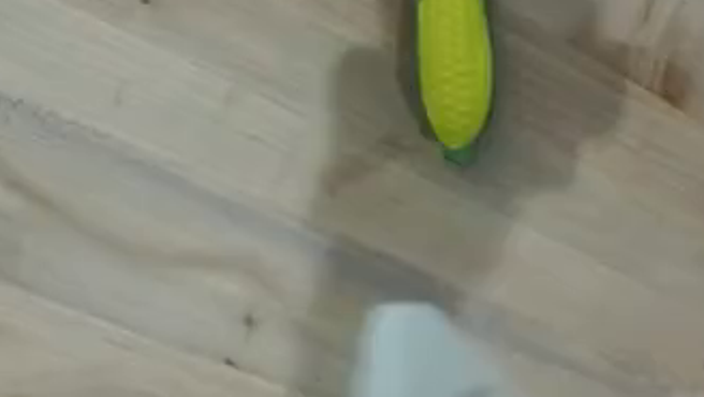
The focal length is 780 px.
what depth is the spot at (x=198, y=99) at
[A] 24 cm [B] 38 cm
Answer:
B
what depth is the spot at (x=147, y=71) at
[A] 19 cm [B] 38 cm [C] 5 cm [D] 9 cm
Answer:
B
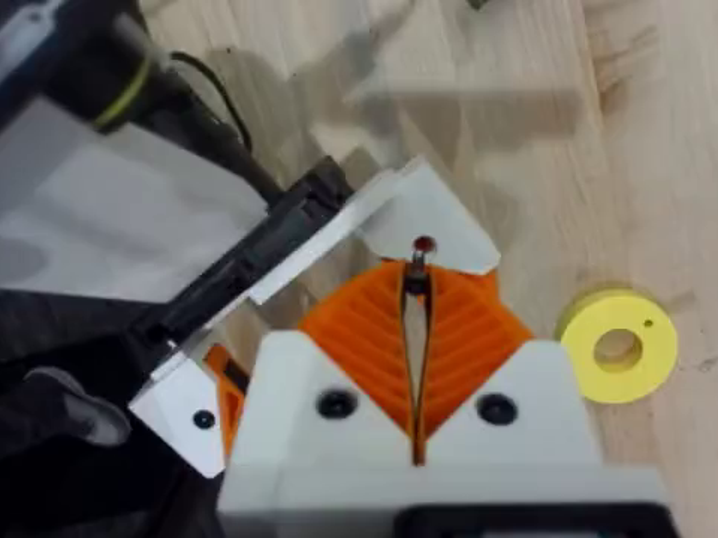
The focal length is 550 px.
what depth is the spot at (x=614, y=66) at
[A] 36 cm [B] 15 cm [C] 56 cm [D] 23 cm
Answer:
A
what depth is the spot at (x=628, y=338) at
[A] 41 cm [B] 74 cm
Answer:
A
